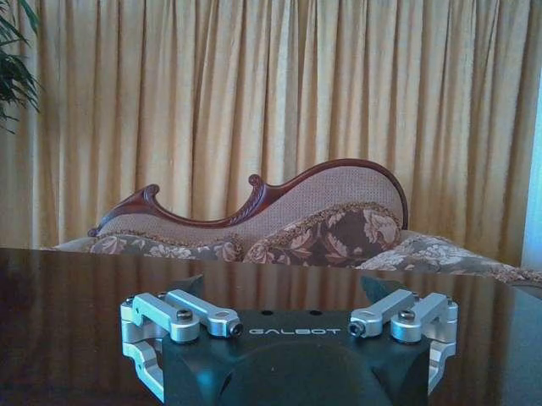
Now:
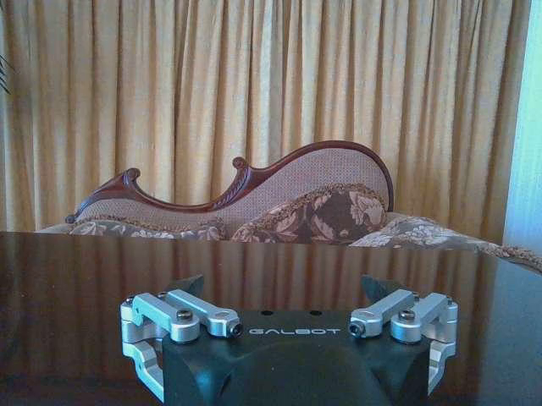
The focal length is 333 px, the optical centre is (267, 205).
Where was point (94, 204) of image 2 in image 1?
[115, 218]
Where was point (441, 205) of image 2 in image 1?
[457, 222]
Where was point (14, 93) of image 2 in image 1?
[44, 112]
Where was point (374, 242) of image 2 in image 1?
[388, 261]
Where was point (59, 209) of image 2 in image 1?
[82, 223]
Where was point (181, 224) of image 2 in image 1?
[198, 239]
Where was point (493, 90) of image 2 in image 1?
[509, 107]
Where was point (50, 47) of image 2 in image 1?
[78, 69]
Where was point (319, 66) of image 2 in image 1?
[334, 85]
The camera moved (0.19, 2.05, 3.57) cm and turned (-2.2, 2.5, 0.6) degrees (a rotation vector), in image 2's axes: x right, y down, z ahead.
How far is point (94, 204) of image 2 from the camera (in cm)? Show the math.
Same point in image 1: (115, 218)
Lens distortion: small
With the camera's turn undone = (115, 218) rotated by (2.2, -2.5, -0.6) degrees = (97, 207)
Disparity in x = 97 − 94 = 3 px, too small to triangulate
Depth by eye ≈ 169.9 cm
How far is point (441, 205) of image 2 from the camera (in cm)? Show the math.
Same point in image 1: (457, 222)
Lens distortion: small
With the camera's turn undone = (457, 222) rotated by (2.2, -2.5, -0.6) degrees = (438, 207)
Disparity in x = 438 − 441 = -3 px, too small to triangulate
Depth by eye ≈ 222.7 cm
